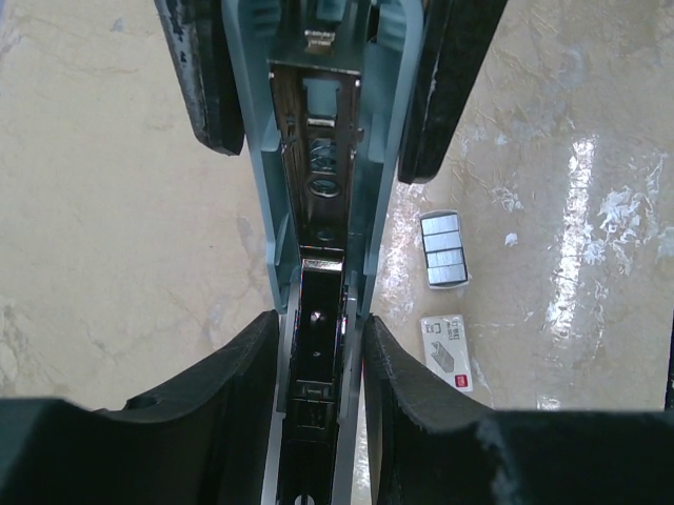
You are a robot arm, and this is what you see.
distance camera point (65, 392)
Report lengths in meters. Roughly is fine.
0.40 m
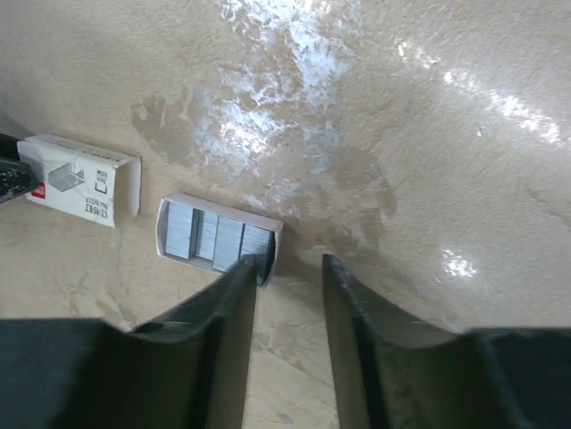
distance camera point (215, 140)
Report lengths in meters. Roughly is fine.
0.16 m
